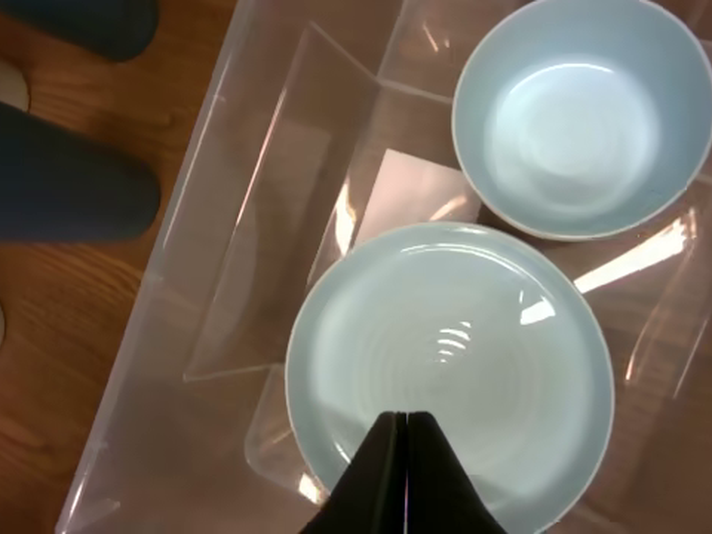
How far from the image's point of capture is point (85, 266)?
0.402m

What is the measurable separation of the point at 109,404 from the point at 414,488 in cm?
20.7

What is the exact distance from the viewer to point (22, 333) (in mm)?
421

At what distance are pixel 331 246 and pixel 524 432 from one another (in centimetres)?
17.0

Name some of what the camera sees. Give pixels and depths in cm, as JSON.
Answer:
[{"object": "white label", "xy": [410, 187], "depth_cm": 31.4}, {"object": "plate", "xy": [445, 356], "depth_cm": 28.5}, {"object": "pale bowl", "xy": [585, 110], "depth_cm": 24.8}]

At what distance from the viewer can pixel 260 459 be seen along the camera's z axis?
1.140 ft

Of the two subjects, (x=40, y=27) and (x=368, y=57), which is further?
(x=40, y=27)

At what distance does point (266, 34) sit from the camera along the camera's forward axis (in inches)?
8.86

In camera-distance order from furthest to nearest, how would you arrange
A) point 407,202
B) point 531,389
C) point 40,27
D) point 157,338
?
point 40,27, point 407,202, point 531,389, point 157,338

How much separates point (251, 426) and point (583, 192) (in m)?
0.270

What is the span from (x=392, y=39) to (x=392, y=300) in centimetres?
17.7

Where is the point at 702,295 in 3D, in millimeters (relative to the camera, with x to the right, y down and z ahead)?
(199, 17, 258)

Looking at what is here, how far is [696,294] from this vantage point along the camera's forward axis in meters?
0.259

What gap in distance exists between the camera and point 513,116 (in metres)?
0.256

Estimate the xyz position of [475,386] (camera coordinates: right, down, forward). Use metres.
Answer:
(0.071, 0.070, 0.278)

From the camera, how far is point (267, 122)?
25.0 centimetres

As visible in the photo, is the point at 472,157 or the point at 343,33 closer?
the point at 472,157

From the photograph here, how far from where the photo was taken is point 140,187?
0.363 m
